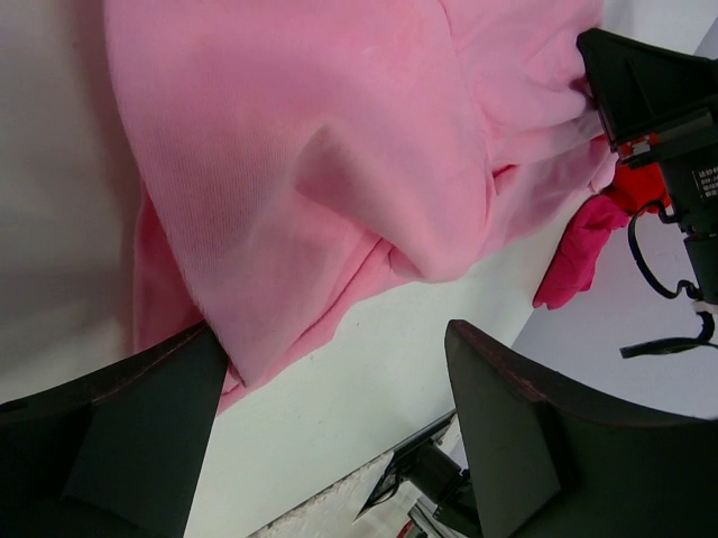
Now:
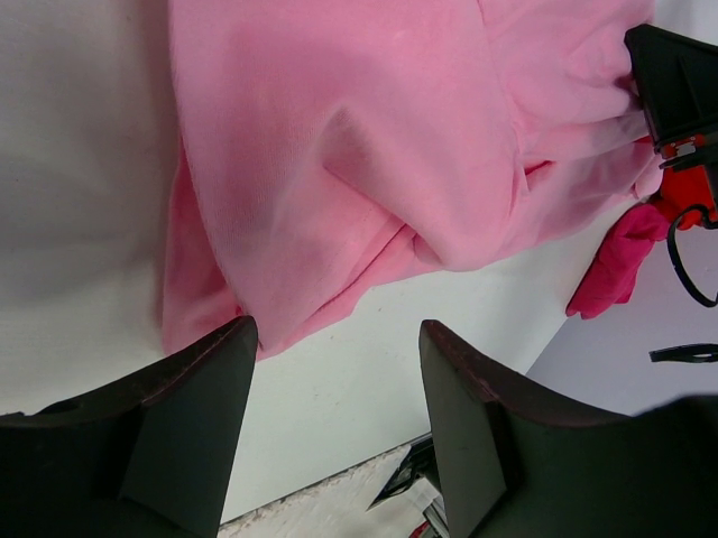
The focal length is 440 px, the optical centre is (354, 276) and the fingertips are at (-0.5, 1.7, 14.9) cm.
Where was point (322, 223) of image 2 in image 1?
[299, 246]
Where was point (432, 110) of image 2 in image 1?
[405, 125]
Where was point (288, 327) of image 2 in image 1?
[270, 358]
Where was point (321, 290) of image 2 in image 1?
[303, 315]
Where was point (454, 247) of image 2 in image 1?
[435, 258]
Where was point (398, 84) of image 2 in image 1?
[371, 102]
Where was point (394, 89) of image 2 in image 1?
[367, 107]
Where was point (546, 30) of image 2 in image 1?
[508, 39]
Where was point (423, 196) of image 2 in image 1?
[403, 211]
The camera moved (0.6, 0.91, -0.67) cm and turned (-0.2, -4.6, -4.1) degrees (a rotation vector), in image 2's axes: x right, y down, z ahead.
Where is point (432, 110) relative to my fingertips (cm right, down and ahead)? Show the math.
Match in image 1: (405, 125)
Lens distortion: small
With the camera's turn undone = (405, 125) rotated by (0.2, 4.6, 4.1) degrees = (452, 127)
Shift in x = 452 - 432 = 20 px
Pixels from centre = 452 - 354 = 98 px
Depth = (focal length * move right - pixels from centre * move ahead) / shift = (440 * 0.6 - 98 * (-0.67)) / 20 = (264 - (-65.66)) / 20 = 329.66 / 20 = 16.5 cm
Right of the camera = (x - centre x) * depth / focal length = (432 - 354) * 16.5 / 440 = 2.9 cm
Down from the camera = (y - centre y) * depth / focal length = (110 - 276) * 16.5 / 440 = -6.2 cm
Offset = (right, down, depth) - fingertips = (2.9, -6.2, 16.5) - (-0.5, 1.7, 14.9) = (3.4, -7.9, 1.6) cm
Between the fingers? no
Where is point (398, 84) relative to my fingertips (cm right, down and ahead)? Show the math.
Match in image 1: (371, 102)
Lens distortion: small
With the camera's turn undone = (371, 102) rotated by (0.2, 4.6, 4.1) degrees = (419, 102)
Shift in x = 419 - 398 = 21 px
Pixels from centre = 419 - 354 = 65 px
Depth = (focal length * move right - pixels from centre * move ahead) / shift = (440 * 0.6 - 65 * (-0.67)) / 21 = (264 - (-43.55)) / 21 = 307.55 / 21 = 14.6 cm
Right of the camera = (x - centre x) * depth / focal length = (398 - 354) * 14.6 / 440 = 1.5 cm
Down from the camera = (y - centre y) * depth / focal length = (84 - 276) * 14.6 / 440 = -6.4 cm
Offset = (right, down, depth) - fingertips = (1.5, -6.4, 14.6) - (-0.5, 1.7, 14.9) = (2.0, -8.1, -0.3) cm
Between the fingers? no
